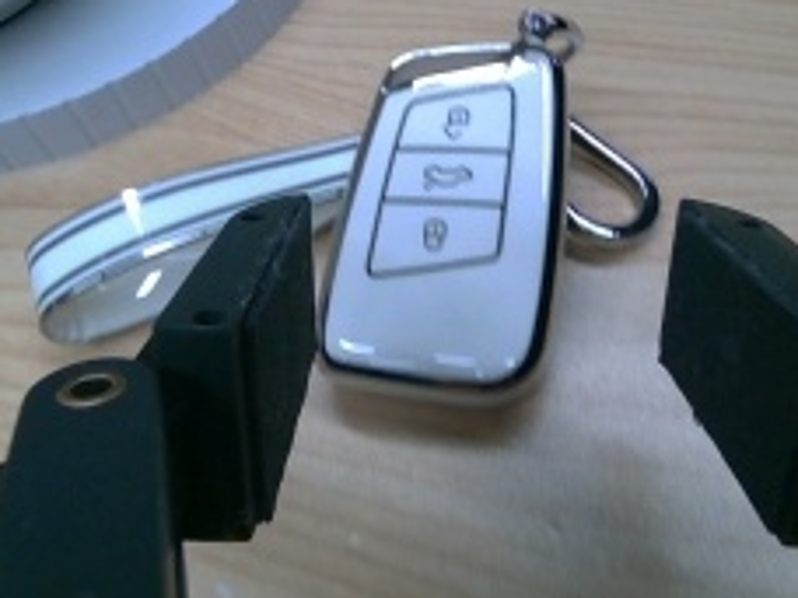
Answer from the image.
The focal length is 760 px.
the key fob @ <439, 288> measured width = 3.7 cm.
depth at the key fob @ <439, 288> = 12.8 cm.
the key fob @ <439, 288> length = 6.5 cm.
